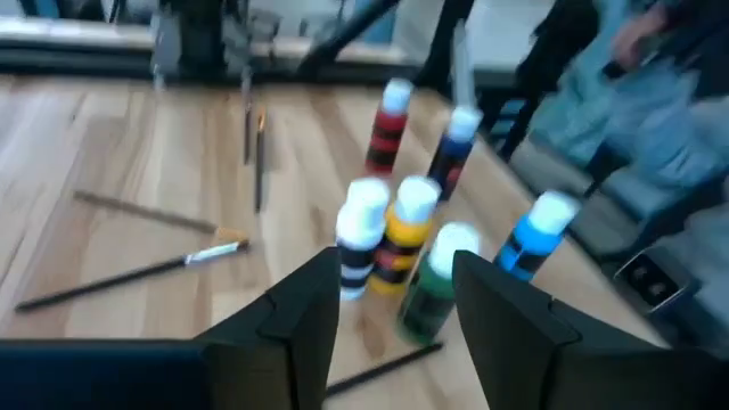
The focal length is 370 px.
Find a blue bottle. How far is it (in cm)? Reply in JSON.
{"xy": [535, 232], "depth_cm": 27.6}
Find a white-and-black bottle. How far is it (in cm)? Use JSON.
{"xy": [363, 232], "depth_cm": 24.6}
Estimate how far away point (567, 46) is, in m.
0.676
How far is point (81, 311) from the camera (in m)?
0.247
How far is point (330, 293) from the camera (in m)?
0.085
